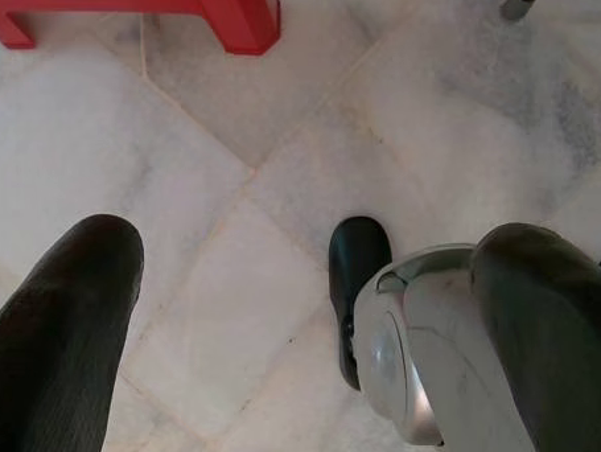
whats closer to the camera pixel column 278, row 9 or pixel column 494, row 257 pixel column 494, row 257
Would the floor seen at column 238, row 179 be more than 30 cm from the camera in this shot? yes
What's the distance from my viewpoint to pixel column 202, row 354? 61.9 cm
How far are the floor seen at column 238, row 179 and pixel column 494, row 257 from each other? 53.6 cm
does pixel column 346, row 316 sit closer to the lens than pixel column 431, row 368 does no
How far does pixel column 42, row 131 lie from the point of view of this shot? 61.9 cm
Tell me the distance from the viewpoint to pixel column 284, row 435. 62.1 cm
